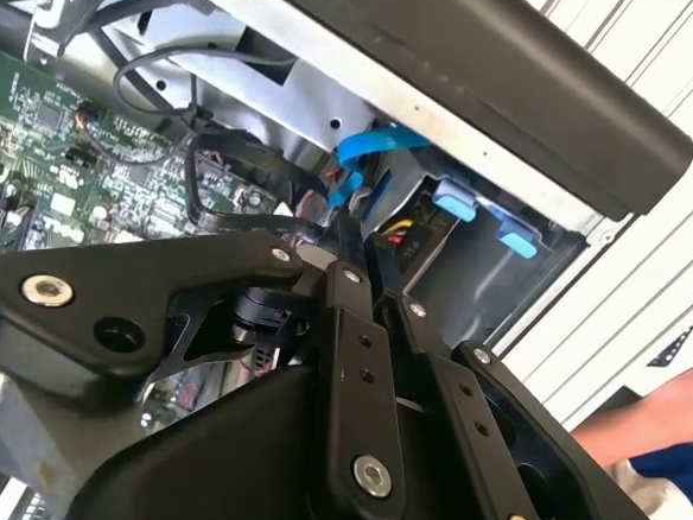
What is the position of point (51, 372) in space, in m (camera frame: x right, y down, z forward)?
(-0.041, 0.015, 0.063)

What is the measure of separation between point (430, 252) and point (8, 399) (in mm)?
157

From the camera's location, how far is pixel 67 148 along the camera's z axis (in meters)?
0.290

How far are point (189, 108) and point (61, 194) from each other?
10.7 cm

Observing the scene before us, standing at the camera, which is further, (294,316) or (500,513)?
(294,316)

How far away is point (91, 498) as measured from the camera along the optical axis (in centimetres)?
5.3

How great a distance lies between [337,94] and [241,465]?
179mm

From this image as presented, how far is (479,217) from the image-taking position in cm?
26.0

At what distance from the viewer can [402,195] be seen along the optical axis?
181mm

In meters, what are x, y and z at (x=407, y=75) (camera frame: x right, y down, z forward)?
(0.018, -0.055, 0.141)

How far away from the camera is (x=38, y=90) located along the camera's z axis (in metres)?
0.274

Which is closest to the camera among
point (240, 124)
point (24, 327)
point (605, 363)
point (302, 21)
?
point (24, 327)

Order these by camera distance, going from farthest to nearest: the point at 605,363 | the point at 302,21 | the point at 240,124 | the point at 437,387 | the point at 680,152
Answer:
the point at 605,363, the point at 240,124, the point at 680,152, the point at 302,21, the point at 437,387

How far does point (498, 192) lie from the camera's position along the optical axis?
17.9 centimetres

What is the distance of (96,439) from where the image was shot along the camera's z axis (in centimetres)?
6.3

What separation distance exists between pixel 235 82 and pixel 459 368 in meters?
0.161

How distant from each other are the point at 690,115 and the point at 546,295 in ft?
0.778

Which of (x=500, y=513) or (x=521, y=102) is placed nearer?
(x=500, y=513)

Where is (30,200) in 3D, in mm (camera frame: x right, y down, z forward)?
(-208, -39, 303)

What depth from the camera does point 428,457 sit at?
8.3 centimetres

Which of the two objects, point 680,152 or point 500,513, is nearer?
point 500,513

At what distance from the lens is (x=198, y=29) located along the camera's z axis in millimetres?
194

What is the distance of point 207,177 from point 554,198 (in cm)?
21.7
